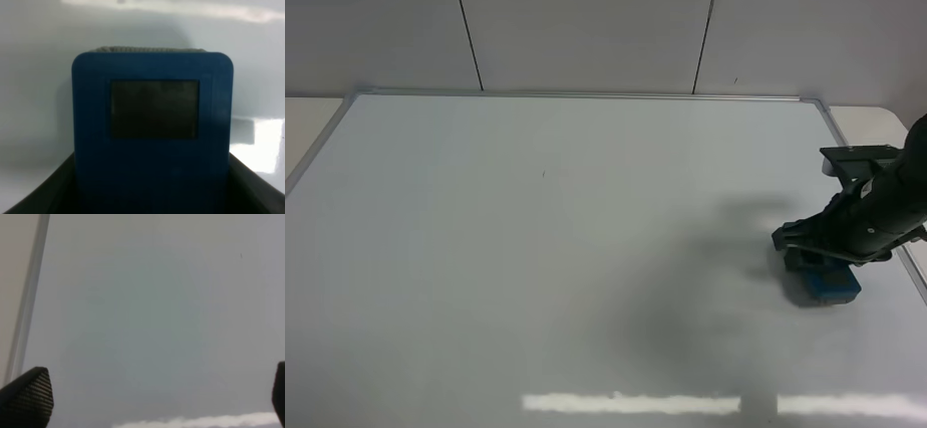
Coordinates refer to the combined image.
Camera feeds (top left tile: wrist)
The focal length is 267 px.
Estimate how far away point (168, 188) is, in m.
0.10
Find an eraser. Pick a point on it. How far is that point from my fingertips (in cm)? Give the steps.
Where the fingertips would meet: pixel (151, 177), depth ≈ 12.0 cm
Eraser: pixel (152, 134), depth ≈ 9.8 cm
Forward = object depth - fingertip depth = 9.8 - 12.0 = -2.2 cm
Right of the fingertips ≈ -0.1 cm
Down from the fingertips ≈ -2.1 cm
Total distance = √(forward² + right² + down²) = √((-2.2)² + (-0.1)² + (-2.1)²) = 3.0 cm
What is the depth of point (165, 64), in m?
0.10
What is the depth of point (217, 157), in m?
0.10
